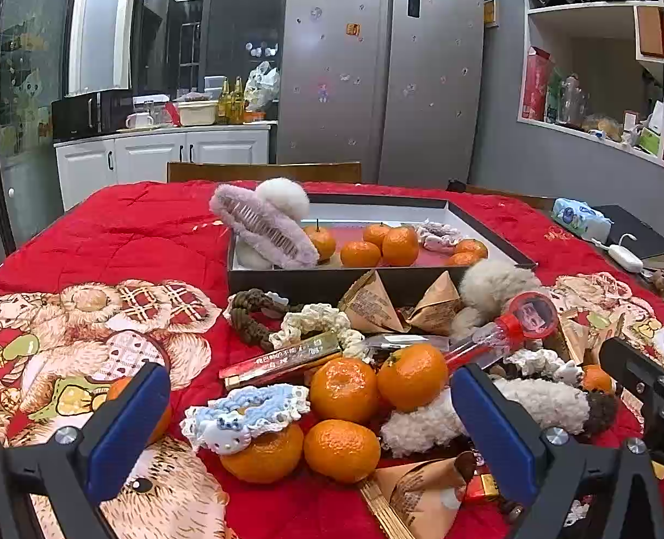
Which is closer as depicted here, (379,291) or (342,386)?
(342,386)

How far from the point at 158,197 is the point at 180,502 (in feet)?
1.660

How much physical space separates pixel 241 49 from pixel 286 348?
83.66 inches

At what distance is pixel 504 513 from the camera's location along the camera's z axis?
0.120 metres

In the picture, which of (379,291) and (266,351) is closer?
(266,351)

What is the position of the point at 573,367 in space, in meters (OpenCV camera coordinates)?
(0.154, 0.061, 0.163)

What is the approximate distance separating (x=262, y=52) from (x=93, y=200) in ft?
5.749

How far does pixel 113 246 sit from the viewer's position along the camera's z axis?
33.6cm

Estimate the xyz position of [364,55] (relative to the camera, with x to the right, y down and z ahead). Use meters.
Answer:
(0.143, -0.862, 1.136)

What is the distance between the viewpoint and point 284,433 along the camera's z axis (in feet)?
0.460

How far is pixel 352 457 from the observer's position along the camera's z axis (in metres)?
0.140

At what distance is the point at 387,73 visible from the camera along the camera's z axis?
1.186 m

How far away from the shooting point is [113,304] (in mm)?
244

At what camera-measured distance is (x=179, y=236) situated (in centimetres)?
37.6

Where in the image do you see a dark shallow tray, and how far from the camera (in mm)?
(489, 233), 393 mm

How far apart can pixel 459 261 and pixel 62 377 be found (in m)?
0.350

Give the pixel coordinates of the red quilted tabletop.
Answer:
(136, 231)

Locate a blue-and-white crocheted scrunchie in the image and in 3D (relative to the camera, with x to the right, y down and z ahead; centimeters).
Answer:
[244, 413], at (-4.0, 6.7, 14.1)

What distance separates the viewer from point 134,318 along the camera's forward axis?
0.770 ft

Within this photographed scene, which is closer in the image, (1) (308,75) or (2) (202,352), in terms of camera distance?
(2) (202,352)
